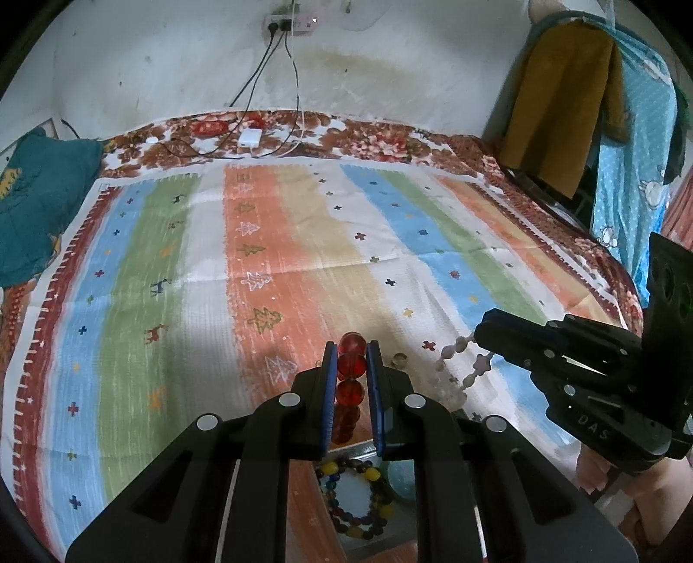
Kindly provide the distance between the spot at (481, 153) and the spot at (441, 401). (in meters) 1.180 meters
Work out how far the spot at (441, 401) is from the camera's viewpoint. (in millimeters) 270 millimeters
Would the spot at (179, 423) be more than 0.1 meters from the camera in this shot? yes
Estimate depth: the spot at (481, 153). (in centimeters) 102.5 centimeters
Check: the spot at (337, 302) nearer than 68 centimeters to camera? yes
